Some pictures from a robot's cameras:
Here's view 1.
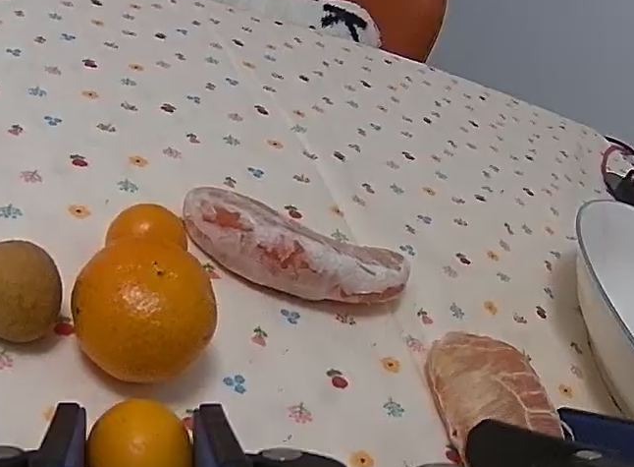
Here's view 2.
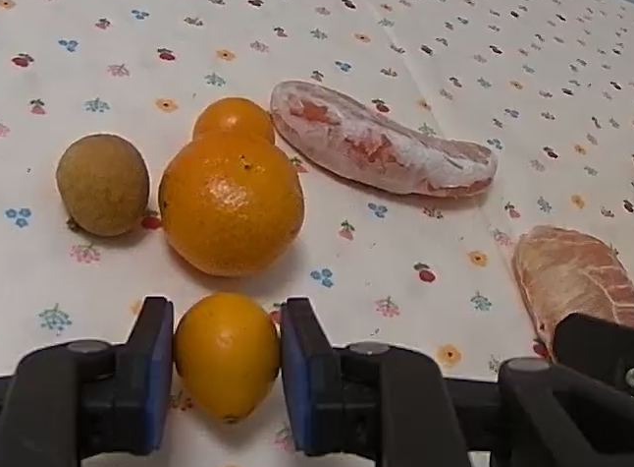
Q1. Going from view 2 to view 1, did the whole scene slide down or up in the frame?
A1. Down.

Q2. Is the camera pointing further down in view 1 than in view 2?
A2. No.

